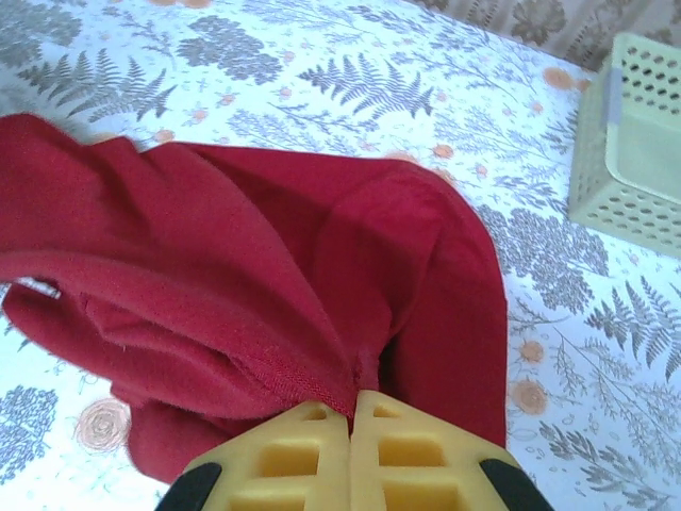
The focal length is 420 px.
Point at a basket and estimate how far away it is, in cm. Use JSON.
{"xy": [625, 180], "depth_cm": 34.9}
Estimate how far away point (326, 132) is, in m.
0.44
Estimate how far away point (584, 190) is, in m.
0.40
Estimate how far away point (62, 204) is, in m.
0.29
